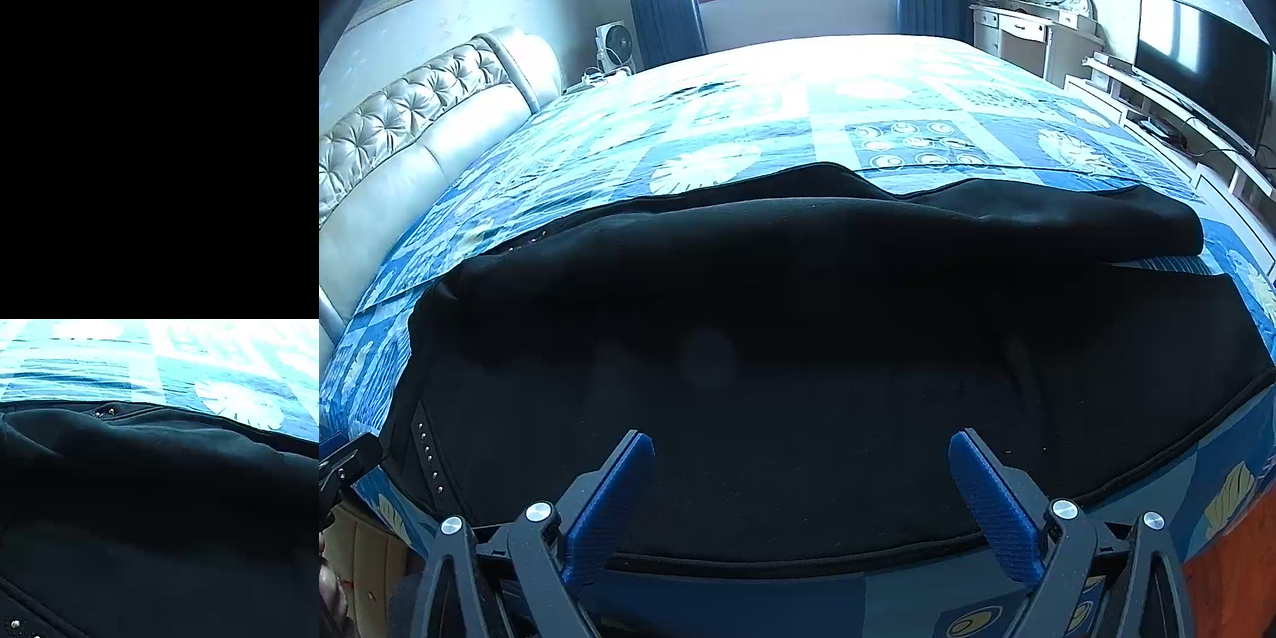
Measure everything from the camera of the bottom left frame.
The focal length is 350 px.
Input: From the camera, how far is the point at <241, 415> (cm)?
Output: 41.9
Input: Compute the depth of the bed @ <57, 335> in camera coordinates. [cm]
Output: 54.3
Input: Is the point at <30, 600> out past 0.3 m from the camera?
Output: No.
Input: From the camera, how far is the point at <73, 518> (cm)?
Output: 22.2
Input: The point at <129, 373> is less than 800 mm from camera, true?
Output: Yes.
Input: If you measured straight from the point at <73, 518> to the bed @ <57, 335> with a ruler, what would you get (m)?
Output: 0.432
